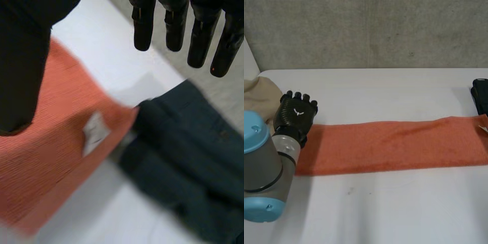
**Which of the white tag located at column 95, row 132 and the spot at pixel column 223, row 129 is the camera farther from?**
The spot at pixel column 223, row 129.

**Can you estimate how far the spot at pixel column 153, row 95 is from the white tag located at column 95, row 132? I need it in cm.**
20.1 cm.

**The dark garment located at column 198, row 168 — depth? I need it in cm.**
23.6 cm.

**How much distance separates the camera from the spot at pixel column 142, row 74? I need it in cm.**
43.6 cm.

